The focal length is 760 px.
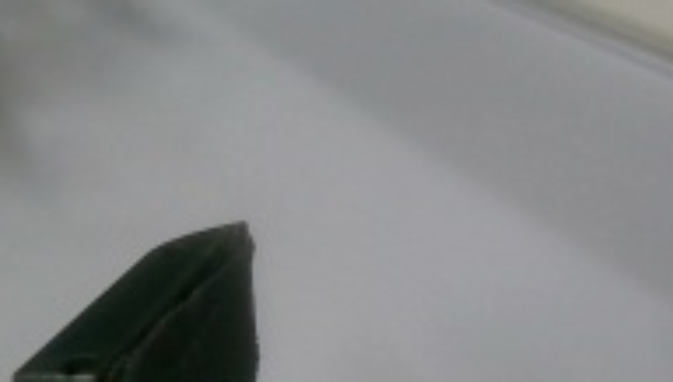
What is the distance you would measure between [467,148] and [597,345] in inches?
3.66

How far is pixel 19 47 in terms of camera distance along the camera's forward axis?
15.70 inches

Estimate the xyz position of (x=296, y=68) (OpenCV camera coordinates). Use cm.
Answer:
(-1.5, -5.0, 32.4)

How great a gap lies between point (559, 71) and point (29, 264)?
19.5 centimetres

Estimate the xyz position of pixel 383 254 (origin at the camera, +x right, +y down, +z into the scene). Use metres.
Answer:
(0.015, 0.019, 0.229)

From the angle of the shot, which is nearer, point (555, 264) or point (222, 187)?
point (555, 264)

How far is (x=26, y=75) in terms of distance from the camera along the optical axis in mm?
375

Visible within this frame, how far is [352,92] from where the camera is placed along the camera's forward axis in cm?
30.1

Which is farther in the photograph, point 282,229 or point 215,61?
point 215,61

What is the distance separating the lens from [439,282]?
215 mm

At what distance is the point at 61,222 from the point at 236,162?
6.3cm

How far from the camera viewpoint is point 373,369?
0.198 meters

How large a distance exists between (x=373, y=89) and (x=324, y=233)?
0.078 meters

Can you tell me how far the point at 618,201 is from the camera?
22.0 cm

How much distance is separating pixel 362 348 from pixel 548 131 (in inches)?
4.05

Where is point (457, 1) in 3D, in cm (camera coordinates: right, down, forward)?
(5.4, -8.3, 33.5)

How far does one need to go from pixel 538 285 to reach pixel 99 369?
0.158m

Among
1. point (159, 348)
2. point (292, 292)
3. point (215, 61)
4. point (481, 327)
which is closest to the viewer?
point (159, 348)

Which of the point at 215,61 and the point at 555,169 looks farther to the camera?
the point at 215,61

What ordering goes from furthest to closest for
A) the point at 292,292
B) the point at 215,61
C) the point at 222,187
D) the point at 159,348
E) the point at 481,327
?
1. the point at 215,61
2. the point at 222,187
3. the point at 292,292
4. the point at 481,327
5. the point at 159,348

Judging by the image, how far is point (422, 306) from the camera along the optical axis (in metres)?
0.210

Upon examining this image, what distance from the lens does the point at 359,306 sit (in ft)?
0.711

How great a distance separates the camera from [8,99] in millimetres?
360
